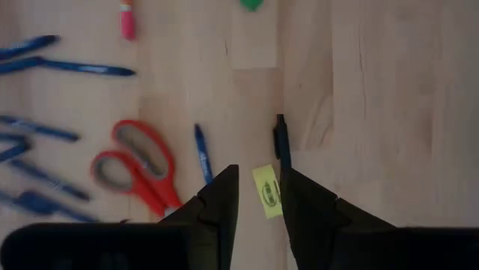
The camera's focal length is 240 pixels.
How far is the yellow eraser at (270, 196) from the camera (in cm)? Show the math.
Actual size ~ 5.2 cm
Edges: (261, 167), (276, 215)
Size in the image = sqrt((276 - 261)**2 + (215 - 167)**2) = 50 px
Depth = focal length * actual size / size in the image = 240 * 5.2 / 50 = 25.0 cm
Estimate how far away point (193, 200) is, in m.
0.073
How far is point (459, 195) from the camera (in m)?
0.240
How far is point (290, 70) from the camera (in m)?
0.226
